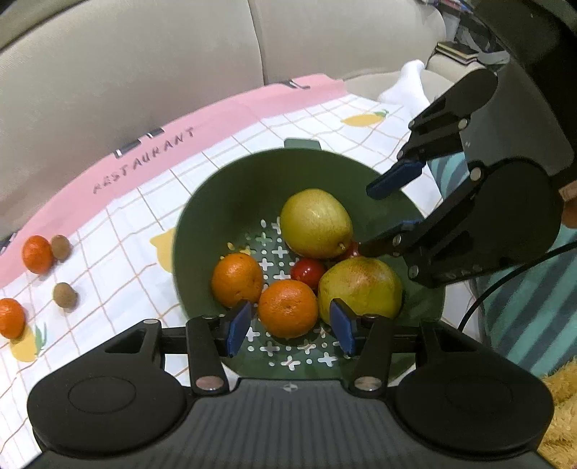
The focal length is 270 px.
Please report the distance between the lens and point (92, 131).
Depth: 298mm.
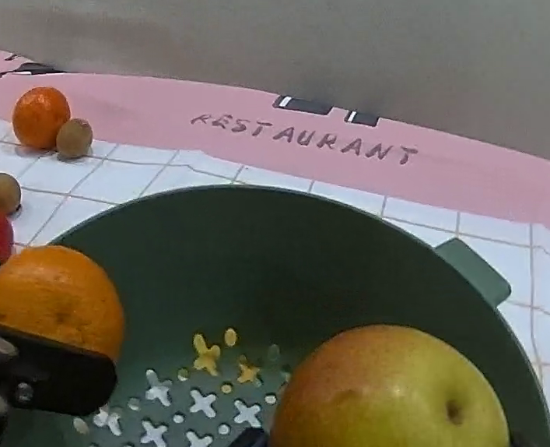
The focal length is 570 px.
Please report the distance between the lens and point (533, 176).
Depth: 409mm.
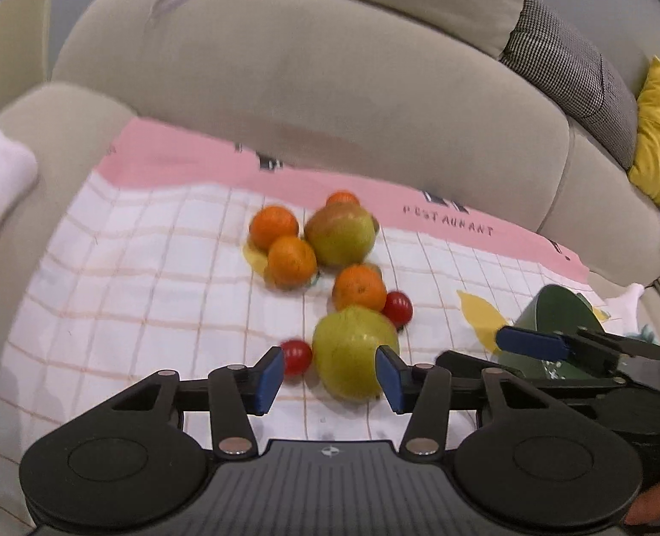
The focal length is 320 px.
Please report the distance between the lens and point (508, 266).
Depth: 429mm.
